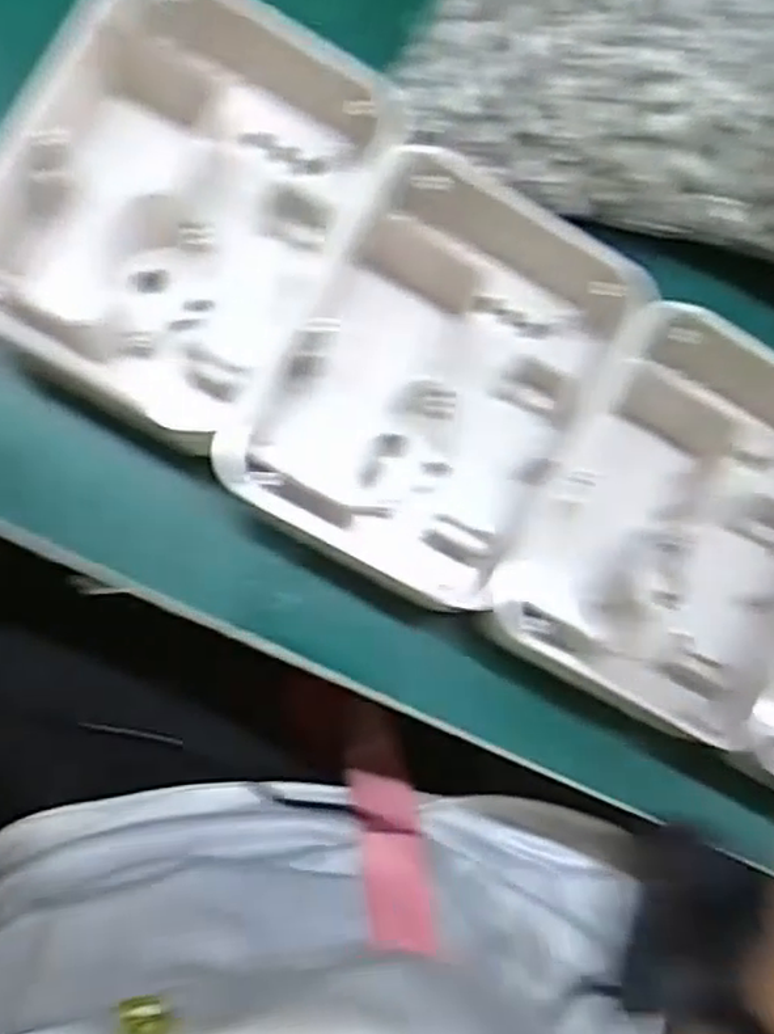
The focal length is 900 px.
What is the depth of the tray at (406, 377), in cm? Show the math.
Edges: (533, 204), (330, 556)
Physical size ≈ 13.8 cm
Size in pixels = √((533 - 330)² + (556 - 204)²) = 406 px
Distance = focal length × physical size / size in pixels = 900 × 13.8 / 406 = 30.6 cm
